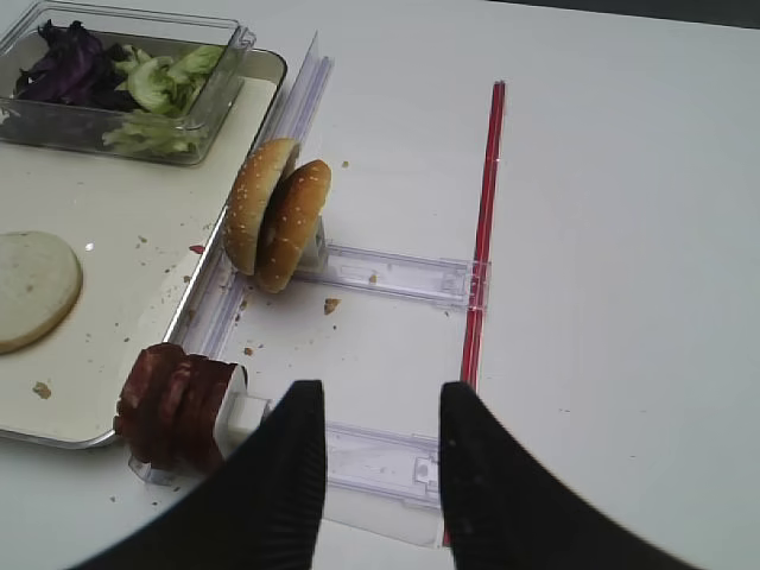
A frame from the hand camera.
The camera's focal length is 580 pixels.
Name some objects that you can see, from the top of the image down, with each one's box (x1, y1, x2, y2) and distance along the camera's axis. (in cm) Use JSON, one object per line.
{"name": "clear plastic container", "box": [0, 1, 255, 165], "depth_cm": 46.0}
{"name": "purple lettuce", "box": [15, 21, 138, 112], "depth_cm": 48.8}
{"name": "green lettuce", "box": [103, 45, 223, 156], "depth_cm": 48.2}
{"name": "metal tray", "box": [0, 50, 287, 449], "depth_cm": 43.0}
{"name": "red strip", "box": [461, 81, 506, 388], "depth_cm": 37.4}
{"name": "sesame burger bun", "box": [223, 138, 299, 276], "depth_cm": 32.6}
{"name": "sesame burger bun", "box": [255, 160, 331, 293], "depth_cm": 33.7}
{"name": "round beige patty", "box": [0, 232, 82, 354], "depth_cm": 39.0}

